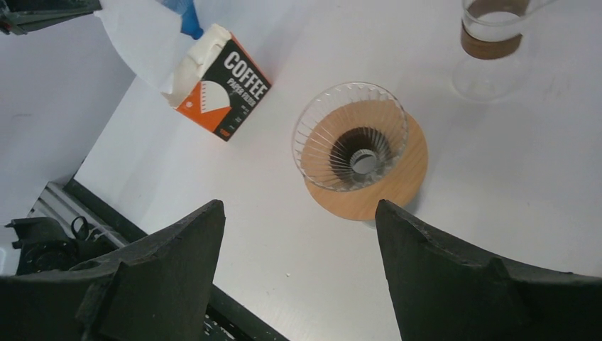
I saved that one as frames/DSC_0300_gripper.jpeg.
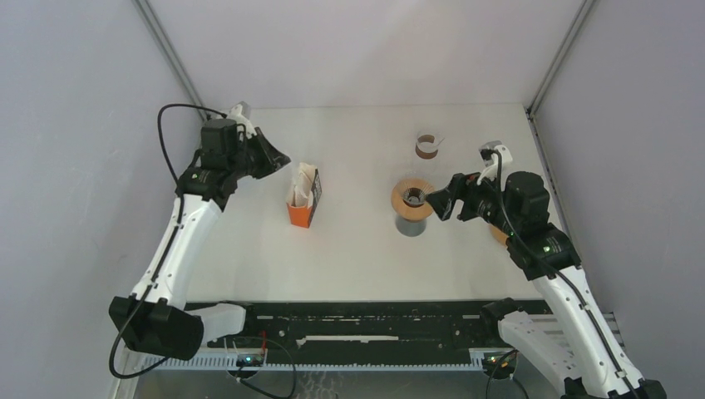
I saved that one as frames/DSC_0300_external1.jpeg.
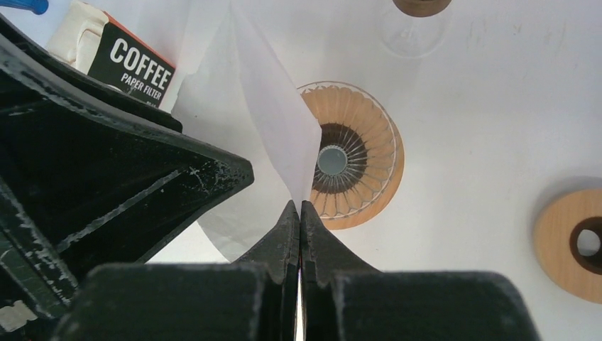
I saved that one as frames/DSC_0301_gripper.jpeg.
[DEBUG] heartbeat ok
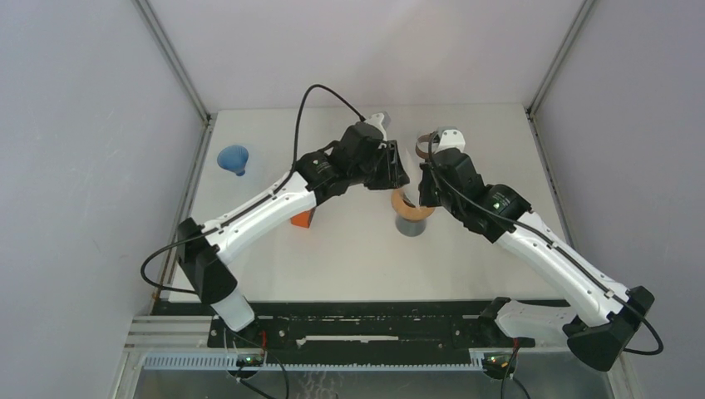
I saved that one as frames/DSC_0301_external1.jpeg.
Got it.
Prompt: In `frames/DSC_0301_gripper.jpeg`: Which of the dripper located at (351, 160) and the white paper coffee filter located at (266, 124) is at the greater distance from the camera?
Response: dripper

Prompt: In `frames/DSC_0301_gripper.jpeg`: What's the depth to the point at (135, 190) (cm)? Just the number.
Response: 11.0

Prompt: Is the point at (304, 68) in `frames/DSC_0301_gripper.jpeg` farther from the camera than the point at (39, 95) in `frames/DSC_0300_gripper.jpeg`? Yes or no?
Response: No.

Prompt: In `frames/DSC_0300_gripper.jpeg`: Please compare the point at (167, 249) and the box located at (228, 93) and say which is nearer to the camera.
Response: point at (167, 249)

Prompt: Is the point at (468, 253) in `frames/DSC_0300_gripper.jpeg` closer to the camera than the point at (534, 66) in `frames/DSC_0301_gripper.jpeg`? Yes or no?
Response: Yes.

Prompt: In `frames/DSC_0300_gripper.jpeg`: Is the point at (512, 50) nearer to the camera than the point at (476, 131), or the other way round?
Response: point at (512, 50)

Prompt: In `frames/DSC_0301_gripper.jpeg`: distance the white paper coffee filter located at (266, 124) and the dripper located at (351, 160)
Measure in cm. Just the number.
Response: 13.7

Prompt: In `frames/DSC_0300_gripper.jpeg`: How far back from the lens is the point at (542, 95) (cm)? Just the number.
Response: 37.7

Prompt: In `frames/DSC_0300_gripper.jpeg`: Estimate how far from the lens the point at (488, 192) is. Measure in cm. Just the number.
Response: 36.5

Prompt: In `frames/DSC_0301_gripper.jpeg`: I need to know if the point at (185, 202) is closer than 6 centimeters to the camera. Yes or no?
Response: No.

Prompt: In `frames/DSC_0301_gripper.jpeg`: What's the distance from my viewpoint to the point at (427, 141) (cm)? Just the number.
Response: 38.4

